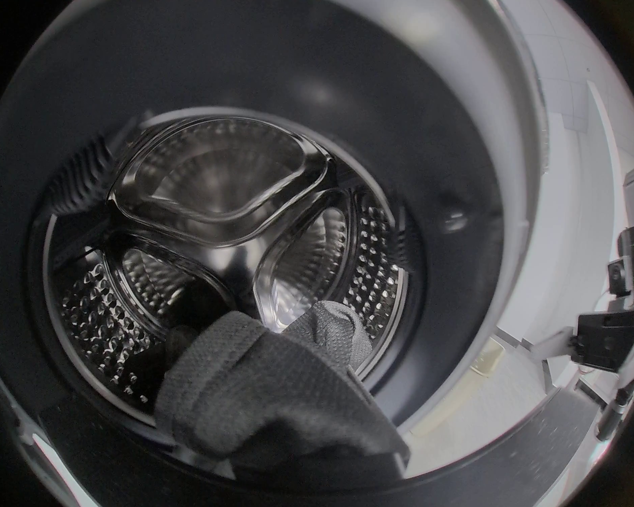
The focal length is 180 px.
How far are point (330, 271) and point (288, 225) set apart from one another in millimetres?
170

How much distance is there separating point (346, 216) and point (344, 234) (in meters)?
0.044

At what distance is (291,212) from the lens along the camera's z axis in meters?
0.307

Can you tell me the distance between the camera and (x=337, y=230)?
15.55 inches

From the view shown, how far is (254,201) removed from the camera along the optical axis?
272 millimetres

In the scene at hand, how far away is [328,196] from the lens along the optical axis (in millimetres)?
338

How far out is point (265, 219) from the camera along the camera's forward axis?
0.284 m

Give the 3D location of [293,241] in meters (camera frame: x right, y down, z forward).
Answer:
(-0.045, -0.023, 0.337)

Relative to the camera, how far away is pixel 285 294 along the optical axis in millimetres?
380

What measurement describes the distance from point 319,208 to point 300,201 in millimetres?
47

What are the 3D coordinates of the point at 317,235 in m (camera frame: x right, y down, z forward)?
(0.000, -0.039, 0.374)

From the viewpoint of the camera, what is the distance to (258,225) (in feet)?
0.917

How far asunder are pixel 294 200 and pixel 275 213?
0.042m

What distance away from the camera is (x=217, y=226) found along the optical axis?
0.820 feet

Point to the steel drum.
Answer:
[214,199]
